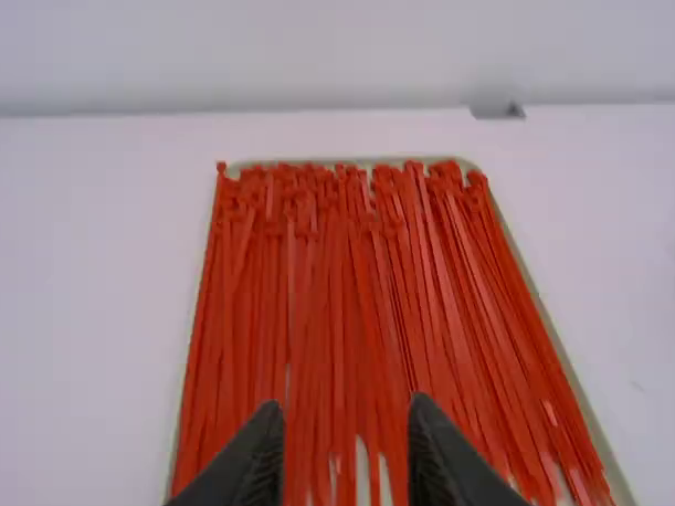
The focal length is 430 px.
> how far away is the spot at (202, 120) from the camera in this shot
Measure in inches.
20in
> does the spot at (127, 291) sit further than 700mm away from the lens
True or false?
false
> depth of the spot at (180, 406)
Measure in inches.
11in
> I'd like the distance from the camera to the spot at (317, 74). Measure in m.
0.52m
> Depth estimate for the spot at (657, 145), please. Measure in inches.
19in
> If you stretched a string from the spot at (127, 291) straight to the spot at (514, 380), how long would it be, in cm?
29cm
